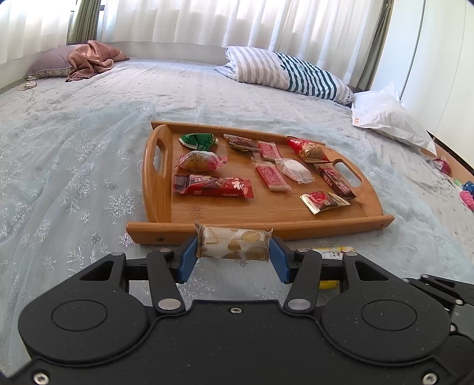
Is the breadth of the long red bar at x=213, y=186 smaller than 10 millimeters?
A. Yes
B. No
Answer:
B
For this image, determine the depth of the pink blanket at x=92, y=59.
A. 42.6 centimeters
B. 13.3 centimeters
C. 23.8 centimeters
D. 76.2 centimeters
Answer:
D
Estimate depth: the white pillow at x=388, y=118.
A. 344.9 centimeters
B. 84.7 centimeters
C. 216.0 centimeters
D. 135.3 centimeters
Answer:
B
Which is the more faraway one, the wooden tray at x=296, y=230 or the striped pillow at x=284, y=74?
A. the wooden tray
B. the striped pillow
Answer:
B
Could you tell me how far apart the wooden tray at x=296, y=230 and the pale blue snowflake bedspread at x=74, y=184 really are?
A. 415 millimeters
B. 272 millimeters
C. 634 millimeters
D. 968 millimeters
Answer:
B
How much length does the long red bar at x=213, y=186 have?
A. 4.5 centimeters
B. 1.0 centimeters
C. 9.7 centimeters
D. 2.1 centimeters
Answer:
C
